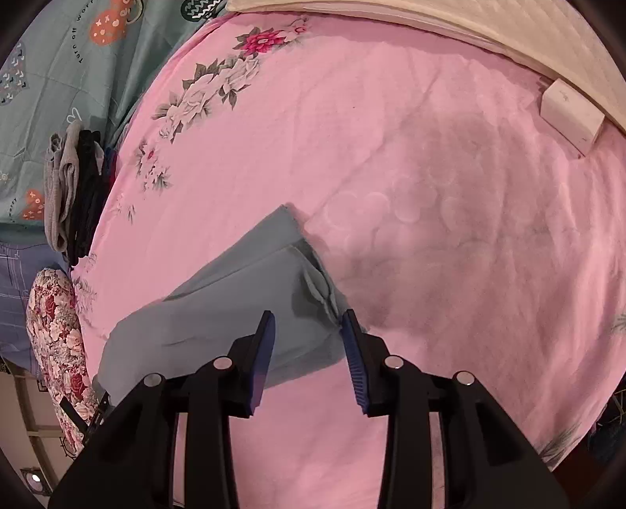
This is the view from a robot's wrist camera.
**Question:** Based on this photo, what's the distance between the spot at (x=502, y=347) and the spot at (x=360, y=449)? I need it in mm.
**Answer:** 100 mm

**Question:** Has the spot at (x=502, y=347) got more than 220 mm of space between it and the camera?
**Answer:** no

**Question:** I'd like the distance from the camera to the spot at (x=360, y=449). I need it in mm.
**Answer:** 109 mm

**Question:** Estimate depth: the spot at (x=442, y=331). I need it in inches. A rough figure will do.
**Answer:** 4 in

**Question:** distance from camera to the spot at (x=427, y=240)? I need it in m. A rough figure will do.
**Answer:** 0.13 m

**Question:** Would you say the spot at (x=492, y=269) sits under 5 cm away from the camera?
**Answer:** no

